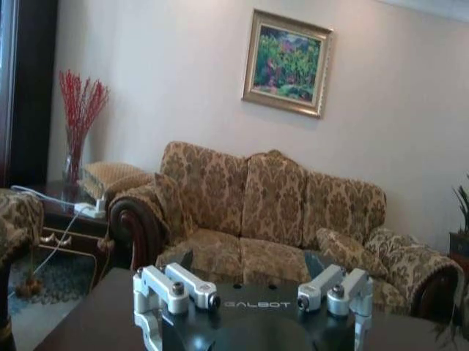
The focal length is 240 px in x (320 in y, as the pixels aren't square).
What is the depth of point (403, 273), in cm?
157.1
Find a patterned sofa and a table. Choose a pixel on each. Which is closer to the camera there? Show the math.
Patterned sofa: at (270, 211), depth ≈ 201.6 cm
Table: at (88, 321), depth ≈ 69.7 cm
Depths: 69.7 < 201.6
Answer: table
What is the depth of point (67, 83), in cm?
201.6
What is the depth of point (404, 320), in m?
1.089
